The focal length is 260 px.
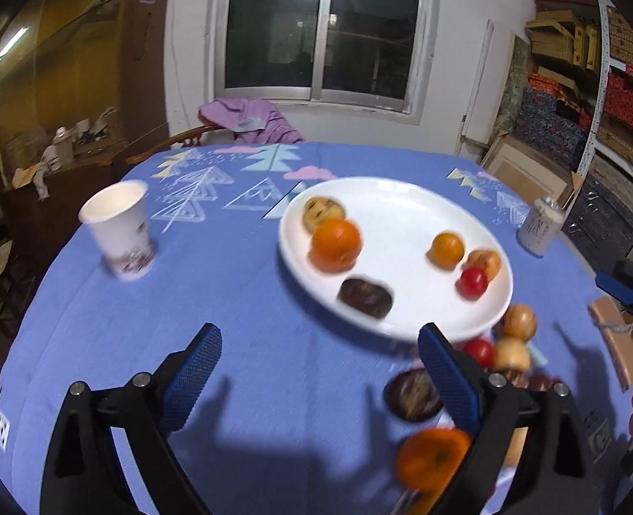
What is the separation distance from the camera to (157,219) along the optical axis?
30.0 centimetres

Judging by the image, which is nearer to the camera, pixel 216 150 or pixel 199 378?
pixel 199 378

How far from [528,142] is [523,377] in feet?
5.31

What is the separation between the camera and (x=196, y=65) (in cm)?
91.9

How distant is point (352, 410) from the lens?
154mm

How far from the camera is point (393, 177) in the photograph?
1.449ft

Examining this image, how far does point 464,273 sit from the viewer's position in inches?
8.80

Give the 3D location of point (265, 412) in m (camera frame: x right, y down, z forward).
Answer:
(-0.034, 0.103, 0.148)

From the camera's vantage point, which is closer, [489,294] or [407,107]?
[489,294]

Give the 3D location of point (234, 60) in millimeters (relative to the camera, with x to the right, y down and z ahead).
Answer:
(-452, -1073, 1054)

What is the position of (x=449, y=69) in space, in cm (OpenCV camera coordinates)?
(72.8, -103.0, 99.9)

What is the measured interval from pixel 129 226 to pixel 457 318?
1.018 ft

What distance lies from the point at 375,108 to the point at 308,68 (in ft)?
1.43

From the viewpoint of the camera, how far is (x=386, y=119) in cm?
122.6

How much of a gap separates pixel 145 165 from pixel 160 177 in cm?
9.5

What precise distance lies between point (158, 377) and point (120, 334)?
0.16m

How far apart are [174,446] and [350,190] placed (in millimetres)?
333

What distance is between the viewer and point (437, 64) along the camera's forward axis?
0.99m

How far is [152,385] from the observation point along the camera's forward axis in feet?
0.20

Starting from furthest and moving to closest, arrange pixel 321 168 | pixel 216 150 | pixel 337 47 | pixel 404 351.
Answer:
pixel 337 47, pixel 216 150, pixel 321 168, pixel 404 351

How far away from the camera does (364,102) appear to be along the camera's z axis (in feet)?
4.10

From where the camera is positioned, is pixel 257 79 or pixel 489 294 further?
pixel 257 79

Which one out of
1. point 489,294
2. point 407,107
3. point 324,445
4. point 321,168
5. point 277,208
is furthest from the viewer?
point 407,107
